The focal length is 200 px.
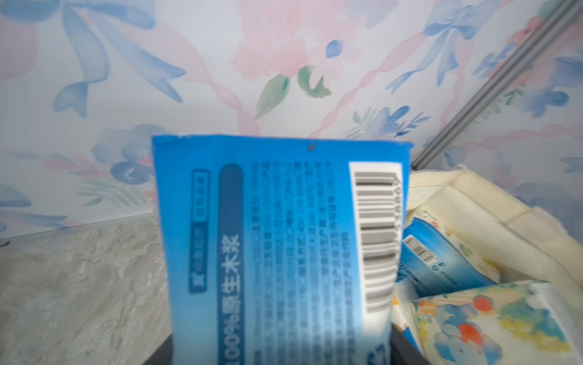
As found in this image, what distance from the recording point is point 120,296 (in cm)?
37.0

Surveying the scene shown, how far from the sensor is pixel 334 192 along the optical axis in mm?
65

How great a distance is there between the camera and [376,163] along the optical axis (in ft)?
0.225

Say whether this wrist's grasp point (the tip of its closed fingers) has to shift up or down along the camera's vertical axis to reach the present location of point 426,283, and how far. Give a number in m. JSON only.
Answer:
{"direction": "down", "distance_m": 0.090}

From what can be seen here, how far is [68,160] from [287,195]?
449 millimetres

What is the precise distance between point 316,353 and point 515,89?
74.6 centimetres

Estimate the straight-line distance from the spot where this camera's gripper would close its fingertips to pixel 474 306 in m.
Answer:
0.285

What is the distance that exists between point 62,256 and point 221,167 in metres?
0.539

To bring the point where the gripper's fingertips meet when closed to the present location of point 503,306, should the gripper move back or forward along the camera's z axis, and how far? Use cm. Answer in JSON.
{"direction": "forward", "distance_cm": 13.1}

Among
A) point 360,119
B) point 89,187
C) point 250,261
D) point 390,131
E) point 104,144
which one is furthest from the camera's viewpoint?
point 390,131

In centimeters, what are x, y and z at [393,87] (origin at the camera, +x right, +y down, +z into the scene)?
(22.9, -19.8, 43.8)

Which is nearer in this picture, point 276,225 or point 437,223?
point 276,225

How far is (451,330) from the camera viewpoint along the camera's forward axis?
258mm

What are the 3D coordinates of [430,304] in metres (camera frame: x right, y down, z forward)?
(0.198, 0.153, 0.281)

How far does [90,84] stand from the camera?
26.9 centimetres

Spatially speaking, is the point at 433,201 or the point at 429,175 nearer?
the point at 429,175

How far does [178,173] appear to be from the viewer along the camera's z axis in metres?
0.061

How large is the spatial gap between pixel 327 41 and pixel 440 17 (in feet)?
0.687

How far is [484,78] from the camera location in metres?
0.507

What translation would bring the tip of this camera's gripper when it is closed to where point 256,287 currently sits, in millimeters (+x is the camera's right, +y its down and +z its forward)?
(-9, -23, -36)

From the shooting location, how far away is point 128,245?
41.8cm

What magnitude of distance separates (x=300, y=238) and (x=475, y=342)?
1.050 feet

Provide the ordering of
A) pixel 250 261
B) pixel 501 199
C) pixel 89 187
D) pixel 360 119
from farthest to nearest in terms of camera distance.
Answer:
pixel 360 119, pixel 89 187, pixel 501 199, pixel 250 261

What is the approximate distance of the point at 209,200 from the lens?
2.39 inches

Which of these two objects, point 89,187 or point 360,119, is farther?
point 360,119

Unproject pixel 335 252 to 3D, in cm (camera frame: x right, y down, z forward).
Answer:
(1.5, 2.0, 6.4)

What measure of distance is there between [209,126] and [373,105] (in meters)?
0.355
